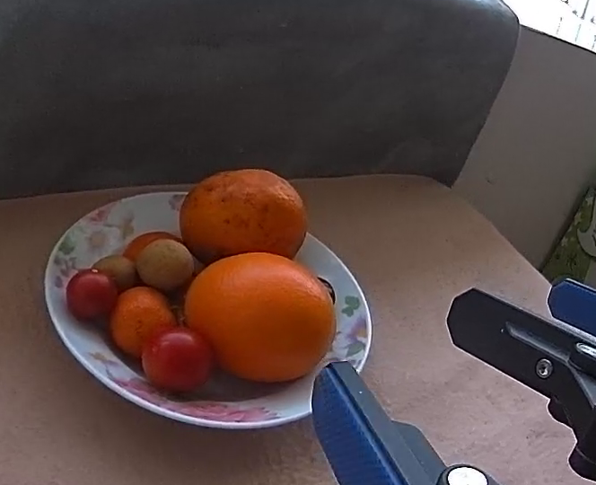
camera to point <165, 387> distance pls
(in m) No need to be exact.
Its depth is about 0.24 meters.
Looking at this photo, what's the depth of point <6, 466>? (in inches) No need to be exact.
Looks like 8 inches.
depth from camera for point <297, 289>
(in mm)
Estimated at 261 millimeters.
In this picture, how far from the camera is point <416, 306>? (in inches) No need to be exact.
Roughly 15 inches.
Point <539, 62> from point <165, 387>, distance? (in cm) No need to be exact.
About 51 centimeters.
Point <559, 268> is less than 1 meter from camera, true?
yes
